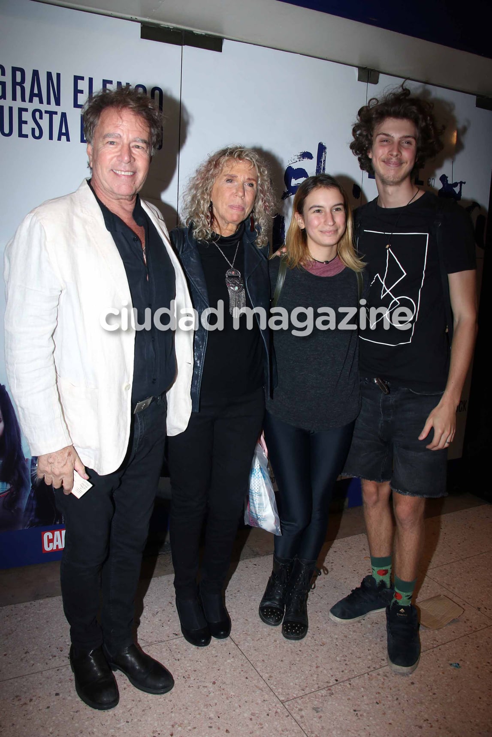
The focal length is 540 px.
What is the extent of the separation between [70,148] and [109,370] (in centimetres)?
136

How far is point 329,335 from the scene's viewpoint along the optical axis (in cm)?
204

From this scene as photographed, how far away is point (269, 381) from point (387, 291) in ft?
1.93

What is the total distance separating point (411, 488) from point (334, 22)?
199 cm

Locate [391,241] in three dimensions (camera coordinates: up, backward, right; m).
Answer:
(0.50, -2.10, 0.57)

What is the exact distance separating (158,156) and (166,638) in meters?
2.15

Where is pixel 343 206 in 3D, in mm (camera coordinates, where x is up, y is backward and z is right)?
(624, -2061, 377)

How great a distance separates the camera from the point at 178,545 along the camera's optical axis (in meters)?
2.08

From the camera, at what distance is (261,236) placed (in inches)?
82.2

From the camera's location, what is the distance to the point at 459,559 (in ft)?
9.33

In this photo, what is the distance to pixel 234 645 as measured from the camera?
2.14 meters

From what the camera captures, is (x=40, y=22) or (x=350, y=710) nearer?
(x=350, y=710)

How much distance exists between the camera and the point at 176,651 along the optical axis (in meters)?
2.08

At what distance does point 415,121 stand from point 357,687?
87.3 inches

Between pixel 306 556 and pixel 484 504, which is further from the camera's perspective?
pixel 484 504

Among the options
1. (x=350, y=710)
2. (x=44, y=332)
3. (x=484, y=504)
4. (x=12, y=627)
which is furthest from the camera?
(x=484, y=504)

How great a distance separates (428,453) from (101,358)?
4.22 ft

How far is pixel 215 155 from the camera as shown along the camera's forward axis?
6.63 ft

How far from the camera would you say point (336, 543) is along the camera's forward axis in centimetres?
296

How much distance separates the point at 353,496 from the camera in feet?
11.3

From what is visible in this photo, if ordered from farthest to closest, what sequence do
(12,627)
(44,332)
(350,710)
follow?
(12,627), (350,710), (44,332)

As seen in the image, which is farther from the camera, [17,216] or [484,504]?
[484,504]

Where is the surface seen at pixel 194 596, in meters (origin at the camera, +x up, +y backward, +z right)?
(-0.91, -2.13, -0.21)
